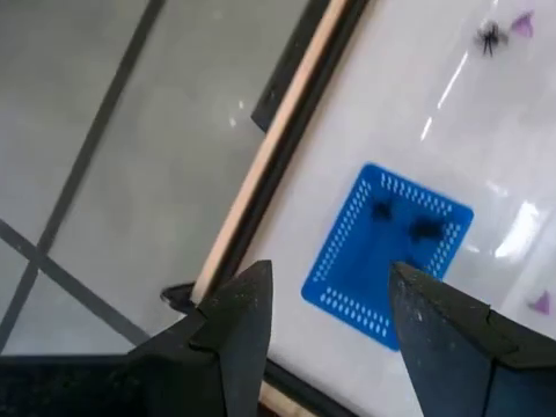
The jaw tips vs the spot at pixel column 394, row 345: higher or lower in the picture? The jaw tips are higher in the picture.
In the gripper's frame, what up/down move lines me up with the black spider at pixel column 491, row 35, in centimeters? For the arm to point straight at the black spider at pixel column 491, row 35, its up/down shift in the tool frame is 9.7 cm up.
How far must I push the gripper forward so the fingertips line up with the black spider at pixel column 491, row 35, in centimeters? 33.9 cm.
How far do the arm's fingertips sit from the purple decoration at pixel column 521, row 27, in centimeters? The gap is 41.4 cm.
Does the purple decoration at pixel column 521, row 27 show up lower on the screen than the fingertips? No.
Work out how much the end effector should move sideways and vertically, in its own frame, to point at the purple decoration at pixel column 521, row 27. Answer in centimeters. It's 22.2 cm to the right and 10.5 cm up.
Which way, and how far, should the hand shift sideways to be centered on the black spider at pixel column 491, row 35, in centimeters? 19.4 cm to the right or so.
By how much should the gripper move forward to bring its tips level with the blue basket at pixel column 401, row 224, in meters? 0.283 m.
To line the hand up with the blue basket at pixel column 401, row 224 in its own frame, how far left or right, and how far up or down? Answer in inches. Aligning the claw with the blue basket at pixel column 401, row 224 in the tool frame takes 4.0 in to the right and 3.8 in down.
